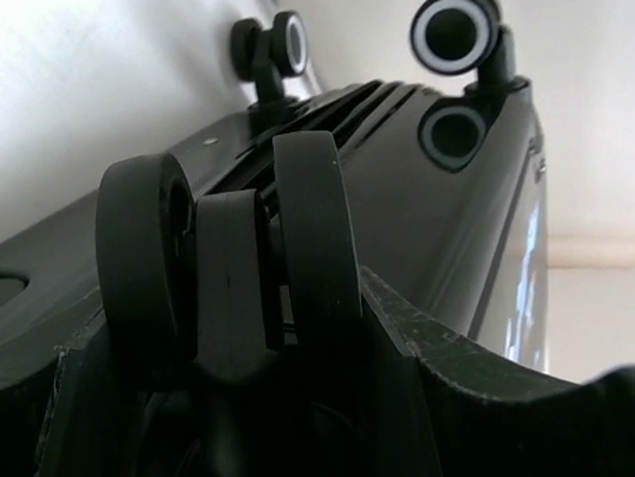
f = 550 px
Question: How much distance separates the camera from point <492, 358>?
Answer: 8.7 cm.

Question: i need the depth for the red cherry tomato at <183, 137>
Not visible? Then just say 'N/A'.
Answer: N/A

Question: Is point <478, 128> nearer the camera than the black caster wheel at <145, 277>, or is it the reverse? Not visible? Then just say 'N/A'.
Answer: The black caster wheel at <145, 277>.

